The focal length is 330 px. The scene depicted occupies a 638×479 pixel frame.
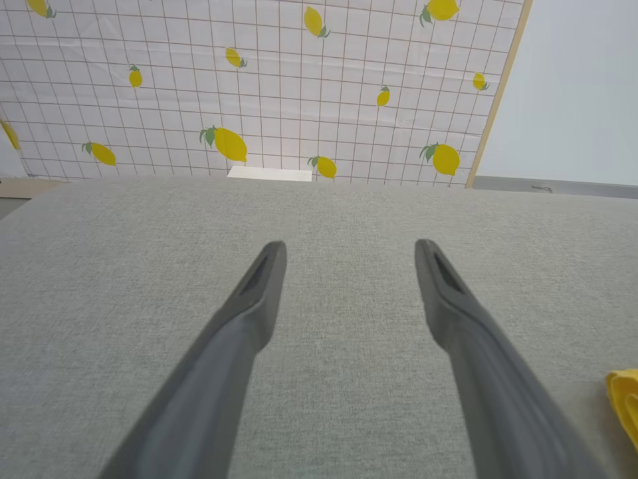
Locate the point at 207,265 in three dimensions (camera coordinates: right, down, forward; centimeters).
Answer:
(-8.6, 2.0, 25.6)

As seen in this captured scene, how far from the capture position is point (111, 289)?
0.24 metres

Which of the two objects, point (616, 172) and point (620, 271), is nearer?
point (620, 271)

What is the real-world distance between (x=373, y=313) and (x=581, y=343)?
0.14 metres

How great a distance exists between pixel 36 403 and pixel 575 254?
41.0 centimetres

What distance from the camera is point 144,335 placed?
0.677ft

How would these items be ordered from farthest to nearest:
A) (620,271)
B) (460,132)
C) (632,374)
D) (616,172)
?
(616,172), (460,132), (620,271), (632,374)

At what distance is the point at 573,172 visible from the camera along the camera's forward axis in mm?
1041

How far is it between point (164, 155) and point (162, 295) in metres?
0.76

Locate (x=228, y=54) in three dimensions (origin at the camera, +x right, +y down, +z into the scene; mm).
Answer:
(-204, -419, 724)

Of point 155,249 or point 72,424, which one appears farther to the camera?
point 155,249

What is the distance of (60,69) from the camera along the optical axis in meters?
0.74

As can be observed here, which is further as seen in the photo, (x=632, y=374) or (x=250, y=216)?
(x=250, y=216)

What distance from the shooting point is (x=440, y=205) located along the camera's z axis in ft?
1.17

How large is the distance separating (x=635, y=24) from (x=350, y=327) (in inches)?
46.52

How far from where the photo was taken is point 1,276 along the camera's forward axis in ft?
0.82

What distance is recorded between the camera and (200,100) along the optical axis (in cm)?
78.4

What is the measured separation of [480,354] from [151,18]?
880mm

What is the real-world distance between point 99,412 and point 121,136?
0.85m

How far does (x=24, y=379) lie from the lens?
18.3 cm

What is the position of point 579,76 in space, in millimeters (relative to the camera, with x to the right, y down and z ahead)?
(739, -464, 842)

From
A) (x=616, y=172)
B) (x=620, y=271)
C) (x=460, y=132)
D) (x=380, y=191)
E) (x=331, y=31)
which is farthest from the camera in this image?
(x=616, y=172)

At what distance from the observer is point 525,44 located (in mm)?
790
